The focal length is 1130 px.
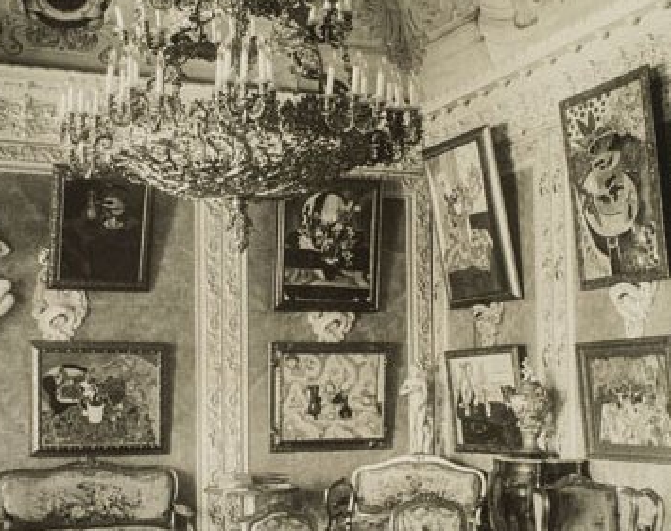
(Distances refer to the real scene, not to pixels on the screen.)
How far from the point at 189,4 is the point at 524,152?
5.35m

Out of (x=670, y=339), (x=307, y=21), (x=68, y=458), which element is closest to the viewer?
(x=307, y=21)

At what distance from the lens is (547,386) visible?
10680mm

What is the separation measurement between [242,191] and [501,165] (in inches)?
198

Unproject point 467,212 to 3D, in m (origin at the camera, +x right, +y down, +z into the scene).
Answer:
(1.32, -0.53, 11.51)

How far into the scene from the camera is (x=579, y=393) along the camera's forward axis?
405 inches

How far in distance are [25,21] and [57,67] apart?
1.78 ft

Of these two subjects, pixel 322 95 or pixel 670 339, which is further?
pixel 670 339

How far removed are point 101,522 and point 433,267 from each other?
15.0 feet

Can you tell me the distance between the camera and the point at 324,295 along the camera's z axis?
39.8ft

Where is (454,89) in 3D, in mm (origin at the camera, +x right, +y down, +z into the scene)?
(1245, -1858, 12097)

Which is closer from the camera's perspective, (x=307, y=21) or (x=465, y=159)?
(x=307, y=21)

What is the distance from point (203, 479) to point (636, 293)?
4655 millimetres

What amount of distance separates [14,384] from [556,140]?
18.5 feet

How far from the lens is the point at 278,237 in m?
11.9

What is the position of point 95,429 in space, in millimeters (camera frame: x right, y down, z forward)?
(-2378, 1630, 10998)

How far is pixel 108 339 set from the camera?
36.5 feet

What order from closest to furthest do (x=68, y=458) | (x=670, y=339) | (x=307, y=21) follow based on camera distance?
(x=307, y=21) < (x=670, y=339) < (x=68, y=458)

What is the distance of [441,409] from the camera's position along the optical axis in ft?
40.4

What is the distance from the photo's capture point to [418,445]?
12074 millimetres

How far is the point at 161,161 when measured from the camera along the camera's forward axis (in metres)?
6.60

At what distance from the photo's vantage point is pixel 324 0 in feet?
22.1
